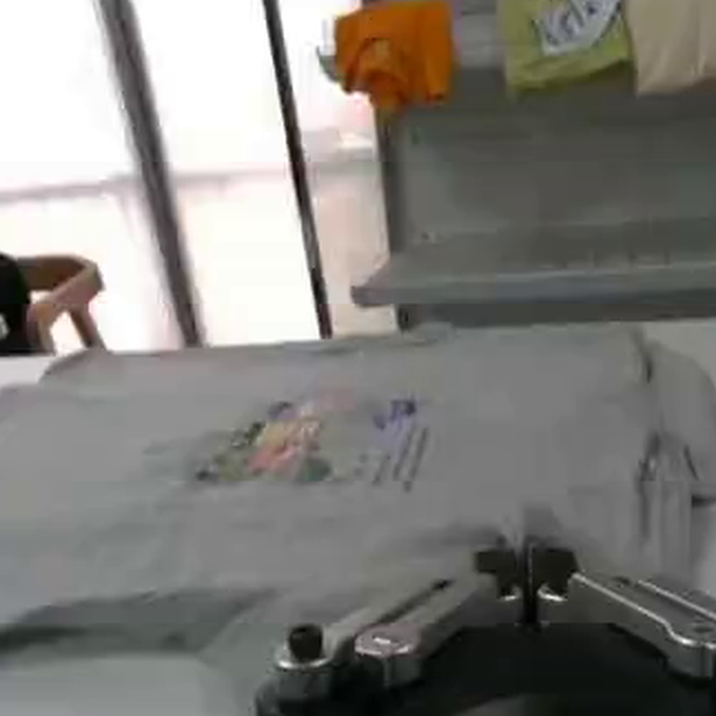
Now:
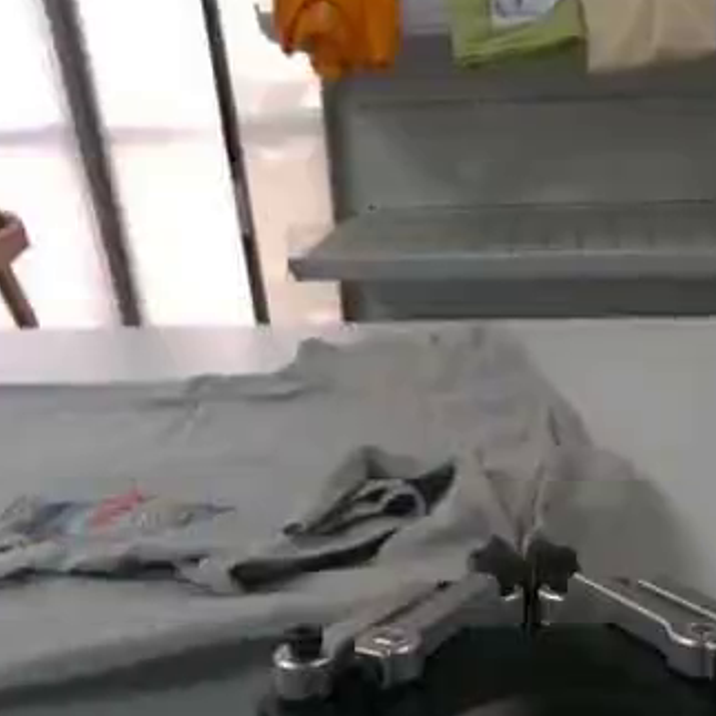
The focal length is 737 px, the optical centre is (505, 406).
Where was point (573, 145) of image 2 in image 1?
[620, 167]
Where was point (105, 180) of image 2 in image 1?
[171, 224]
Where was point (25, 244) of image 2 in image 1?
[99, 286]
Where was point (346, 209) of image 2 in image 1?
[401, 240]
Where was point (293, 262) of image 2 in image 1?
[355, 291]
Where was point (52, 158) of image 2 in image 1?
[123, 206]
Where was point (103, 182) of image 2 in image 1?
[169, 226]
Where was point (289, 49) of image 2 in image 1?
[348, 88]
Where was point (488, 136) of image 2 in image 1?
[538, 163]
